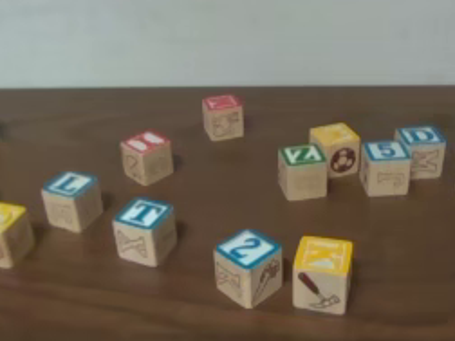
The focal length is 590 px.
[INFO] the block at [246, 257]_width: 4 centimetres.
[INFO] the block at [246, 257] depth: 33 centimetres.
